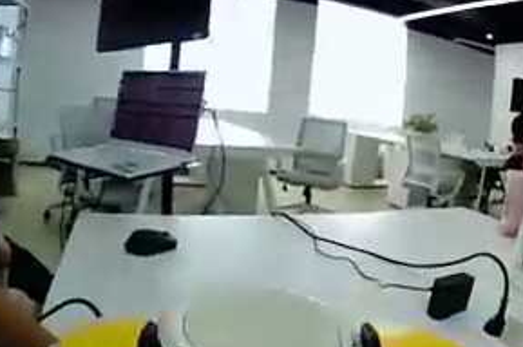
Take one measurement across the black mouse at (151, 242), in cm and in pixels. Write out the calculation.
Physical span ≈ 9.7 cm
Edge pixels: (123, 242), (176, 242)
Apparent span = 176 − 123 = 53 px
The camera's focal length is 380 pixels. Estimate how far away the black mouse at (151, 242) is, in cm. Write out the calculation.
Distance = focal length × physical span / apparent span = 380 × 9.7 / 53 = 69.5 cm
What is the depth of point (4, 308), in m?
0.334
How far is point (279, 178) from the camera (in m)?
3.210
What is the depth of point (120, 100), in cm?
116.9
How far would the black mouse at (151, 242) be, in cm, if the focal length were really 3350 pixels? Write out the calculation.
Distance = focal length × physical span / apparent span = 3350 × 9.7 / 53 = 613.1 cm
